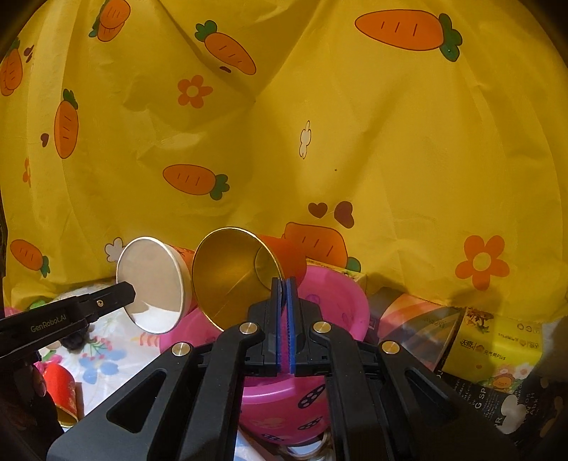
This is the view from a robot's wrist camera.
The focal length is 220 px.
The pink bucket located at <334, 301> and the point at <365, 227>: which is further from the camera?
the point at <365, 227>

is the point at <262, 118> further away than 110 cm from cam
Yes or no?
no

Let me know whether the point at <273, 176> is farther from the camera than 110 cm. Yes or no?
no

